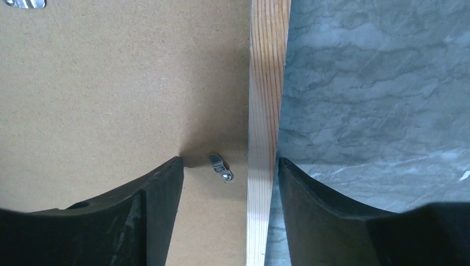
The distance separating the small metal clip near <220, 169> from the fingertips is 12 mm.
